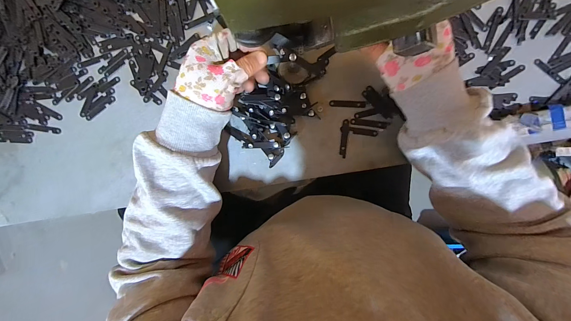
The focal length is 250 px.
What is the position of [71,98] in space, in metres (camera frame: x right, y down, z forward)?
(-0.305, -0.089, 0.350)

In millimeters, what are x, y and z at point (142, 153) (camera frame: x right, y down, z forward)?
(-152, -7, 262)

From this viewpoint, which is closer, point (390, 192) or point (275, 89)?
point (275, 89)

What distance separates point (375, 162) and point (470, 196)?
0.379 feet

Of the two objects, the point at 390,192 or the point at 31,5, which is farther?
the point at 390,192

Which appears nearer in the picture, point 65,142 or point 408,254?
point 408,254

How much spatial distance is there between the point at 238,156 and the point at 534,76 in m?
0.421

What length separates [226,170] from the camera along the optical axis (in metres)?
0.351

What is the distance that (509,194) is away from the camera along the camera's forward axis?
24.9cm

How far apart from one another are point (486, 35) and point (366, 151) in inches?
8.66

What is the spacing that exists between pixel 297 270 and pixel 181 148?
183 millimetres

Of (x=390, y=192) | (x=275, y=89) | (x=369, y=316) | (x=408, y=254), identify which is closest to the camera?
(x=369, y=316)

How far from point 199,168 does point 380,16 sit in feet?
0.711

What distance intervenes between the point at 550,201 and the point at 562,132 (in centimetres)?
14.7

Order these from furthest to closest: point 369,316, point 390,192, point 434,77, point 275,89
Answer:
point 390,192 → point 275,89 → point 434,77 → point 369,316

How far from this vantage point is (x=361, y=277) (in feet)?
0.740

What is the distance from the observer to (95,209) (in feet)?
1.195

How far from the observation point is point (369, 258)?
0.257 m

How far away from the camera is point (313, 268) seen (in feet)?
0.860

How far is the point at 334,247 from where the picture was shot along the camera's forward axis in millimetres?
267

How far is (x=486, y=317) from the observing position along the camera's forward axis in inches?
7.34

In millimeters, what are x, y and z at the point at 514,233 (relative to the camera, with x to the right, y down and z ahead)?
(240, 77, 256)

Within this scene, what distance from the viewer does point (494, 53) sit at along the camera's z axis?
1.089 ft
